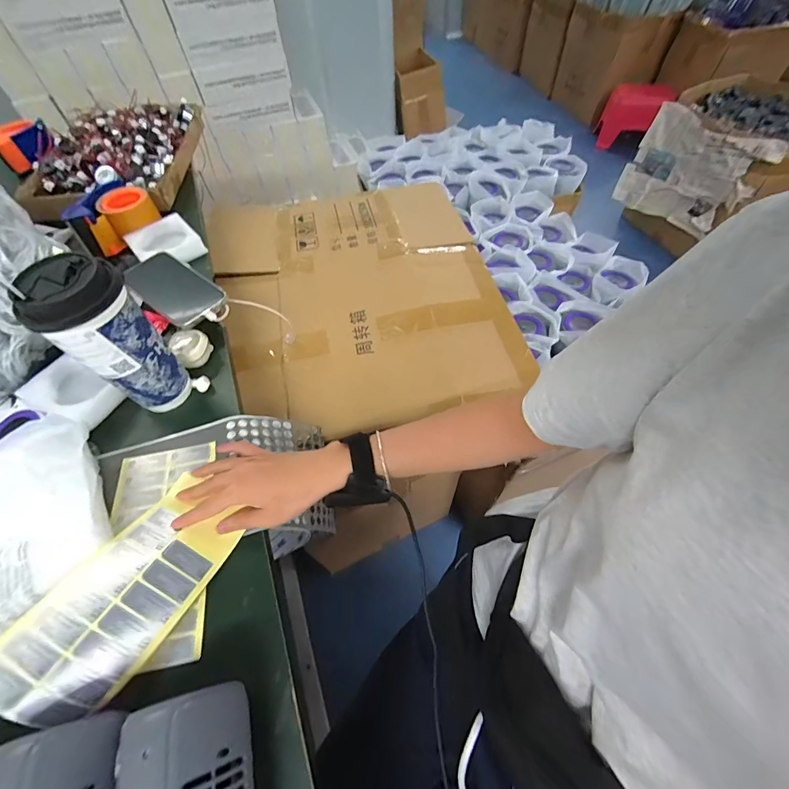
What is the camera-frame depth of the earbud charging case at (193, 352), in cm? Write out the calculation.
Edges: (177, 330), (203, 366)
Physical size parallel to the image plane ≈ 5.8 cm
Size in the image = sqrt((203 - 177)^2 + (366 - 330)^2) = 44 px
Focal length ≈ 370 px
Depth = focal length * physical size / size in the image = 370 * 5.8 / 44 = 48.8 cm
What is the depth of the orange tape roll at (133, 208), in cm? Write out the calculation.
Edges: (107, 219), (151, 197)
Physical size parallel to the image plane ≈ 8.6 cm
Size in the image = sqrt((151 - 107)^2 + (219 - 197)^2) = 49 px
Depth = focal length * physical size / size in the image = 370 * 8.6 / 49 = 64.9 cm
